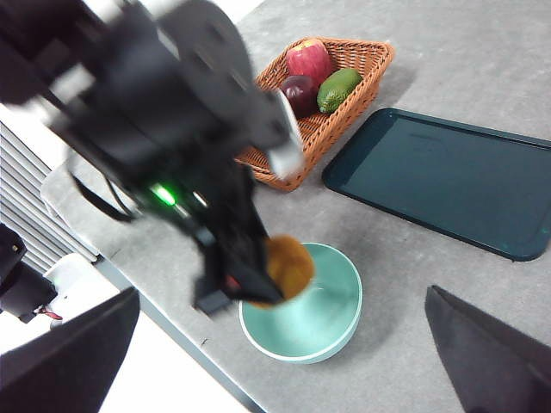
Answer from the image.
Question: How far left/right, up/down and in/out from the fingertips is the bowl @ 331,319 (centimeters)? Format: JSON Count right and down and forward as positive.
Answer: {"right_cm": 4.9, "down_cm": 17.7, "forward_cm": 21.9}

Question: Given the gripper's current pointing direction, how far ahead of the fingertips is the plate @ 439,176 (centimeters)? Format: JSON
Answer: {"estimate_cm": 34.1}

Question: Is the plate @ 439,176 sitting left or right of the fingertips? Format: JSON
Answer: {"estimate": "right"}

